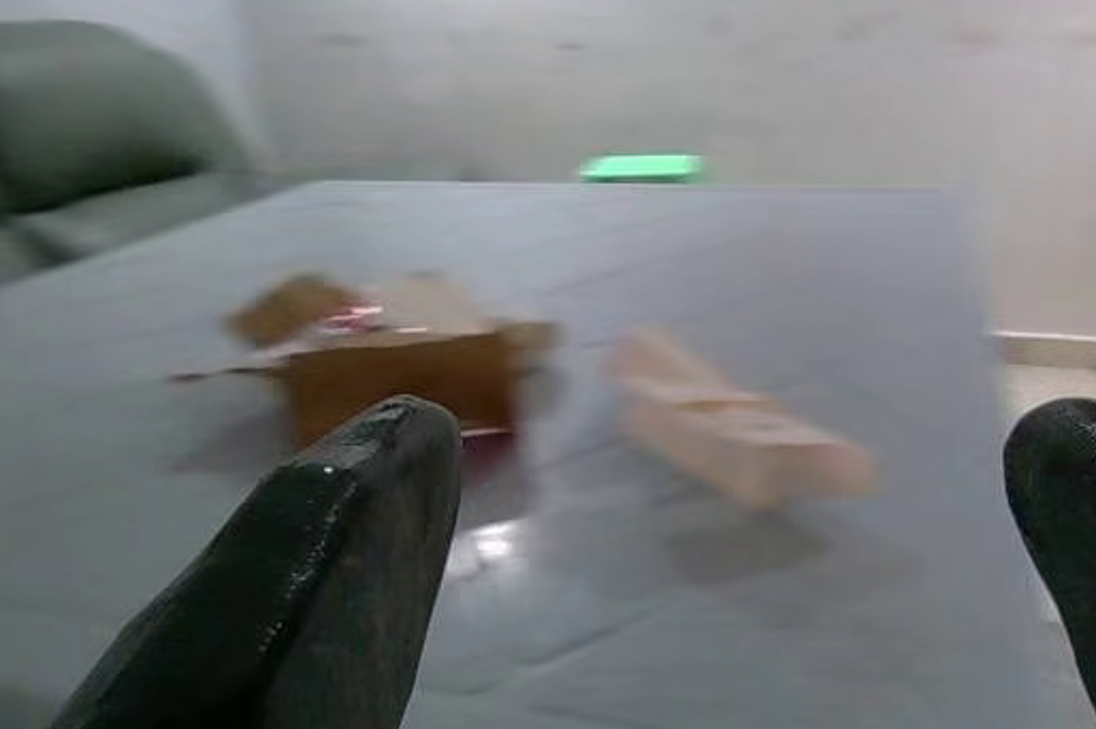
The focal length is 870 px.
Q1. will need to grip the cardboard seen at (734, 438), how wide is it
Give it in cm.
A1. 4.2 cm.

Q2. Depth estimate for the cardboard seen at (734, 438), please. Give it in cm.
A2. 32.4 cm.

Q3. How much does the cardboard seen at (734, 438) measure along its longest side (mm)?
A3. 105 mm.

